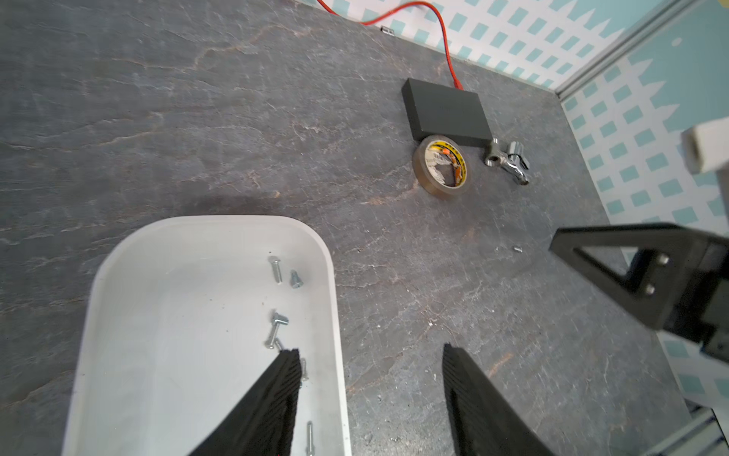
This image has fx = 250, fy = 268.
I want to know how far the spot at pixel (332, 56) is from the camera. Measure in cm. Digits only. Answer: 40.7
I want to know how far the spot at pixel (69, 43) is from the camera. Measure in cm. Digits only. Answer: 26.7
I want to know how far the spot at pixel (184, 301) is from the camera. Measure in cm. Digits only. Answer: 23.2
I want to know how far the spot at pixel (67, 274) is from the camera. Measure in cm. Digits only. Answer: 21.0
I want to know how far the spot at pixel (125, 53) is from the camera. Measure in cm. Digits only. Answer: 28.6
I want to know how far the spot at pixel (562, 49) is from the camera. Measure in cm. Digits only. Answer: 61.6
